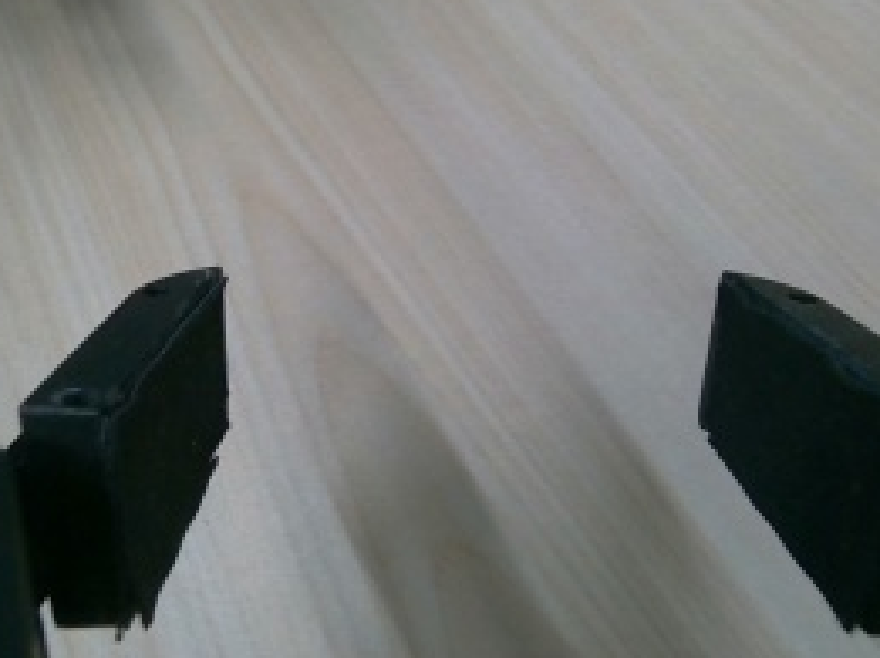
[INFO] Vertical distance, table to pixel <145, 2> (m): 0.000
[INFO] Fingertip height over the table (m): 0.028
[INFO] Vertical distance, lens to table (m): 0.132
